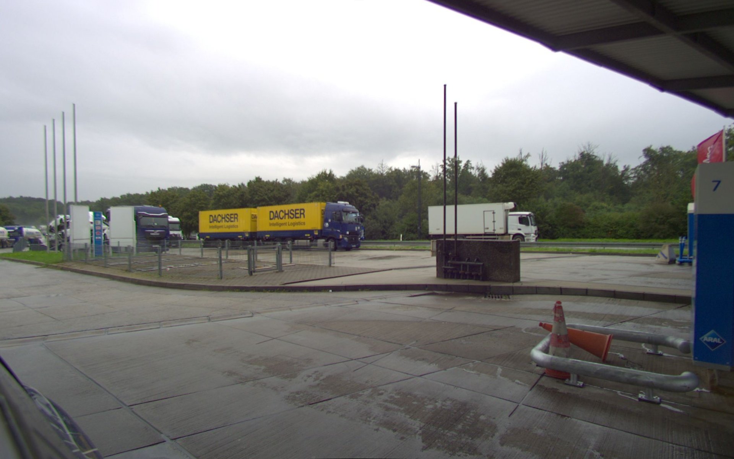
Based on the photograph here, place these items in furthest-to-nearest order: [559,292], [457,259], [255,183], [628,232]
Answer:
[255,183] → [628,232] → [457,259] → [559,292]

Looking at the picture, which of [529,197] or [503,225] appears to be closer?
[503,225]

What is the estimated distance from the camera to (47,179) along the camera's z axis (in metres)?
30.0

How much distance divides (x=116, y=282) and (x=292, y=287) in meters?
7.12

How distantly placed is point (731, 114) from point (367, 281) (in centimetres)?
1659

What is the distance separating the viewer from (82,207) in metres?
21.5

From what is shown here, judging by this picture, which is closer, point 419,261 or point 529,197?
point 419,261

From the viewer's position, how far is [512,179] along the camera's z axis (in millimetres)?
42869

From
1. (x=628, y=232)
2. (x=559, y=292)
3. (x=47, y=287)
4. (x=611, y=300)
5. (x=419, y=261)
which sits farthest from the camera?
(x=628, y=232)

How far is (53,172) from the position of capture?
92.1 feet

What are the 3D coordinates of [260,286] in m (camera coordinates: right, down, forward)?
(-2.61, 1.46, 9.86)

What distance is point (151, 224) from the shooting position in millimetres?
29660

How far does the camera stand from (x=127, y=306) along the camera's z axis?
805 centimetres

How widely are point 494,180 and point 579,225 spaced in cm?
1021

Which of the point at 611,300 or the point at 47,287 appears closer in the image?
the point at 611,300

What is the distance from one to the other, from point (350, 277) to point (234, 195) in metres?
57.2

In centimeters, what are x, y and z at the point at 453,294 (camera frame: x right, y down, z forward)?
(224, 155, 921)

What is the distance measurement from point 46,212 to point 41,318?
29.8m

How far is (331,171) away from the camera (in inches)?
2237

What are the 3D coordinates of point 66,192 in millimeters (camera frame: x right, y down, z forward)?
(-20764, -2468, 26855)

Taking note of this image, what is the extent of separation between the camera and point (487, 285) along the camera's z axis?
9.24 meters

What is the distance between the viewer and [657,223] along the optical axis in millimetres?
35140

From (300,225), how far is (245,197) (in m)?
30.5
